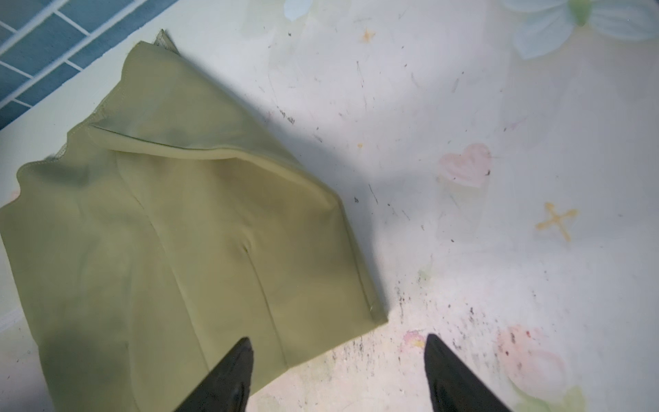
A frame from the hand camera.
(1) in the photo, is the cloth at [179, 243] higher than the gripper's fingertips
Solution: yes
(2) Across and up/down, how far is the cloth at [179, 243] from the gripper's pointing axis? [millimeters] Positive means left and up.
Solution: (+147, -36)
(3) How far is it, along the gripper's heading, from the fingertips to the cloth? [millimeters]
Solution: 127
